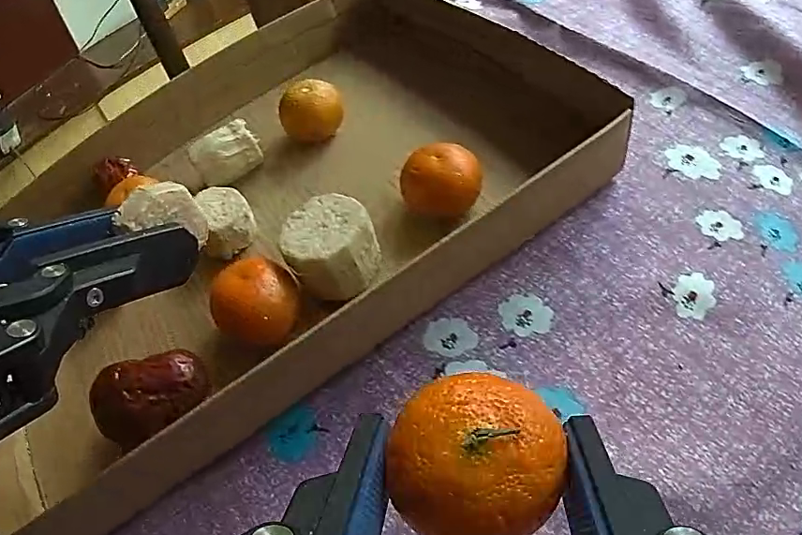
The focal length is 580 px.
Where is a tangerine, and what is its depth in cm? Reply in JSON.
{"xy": [476, 447], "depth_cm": 9.8}
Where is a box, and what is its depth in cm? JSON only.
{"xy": [423, 71], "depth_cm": 30.5}
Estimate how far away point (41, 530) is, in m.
0.140
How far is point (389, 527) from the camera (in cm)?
17.1
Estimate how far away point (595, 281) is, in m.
0.221
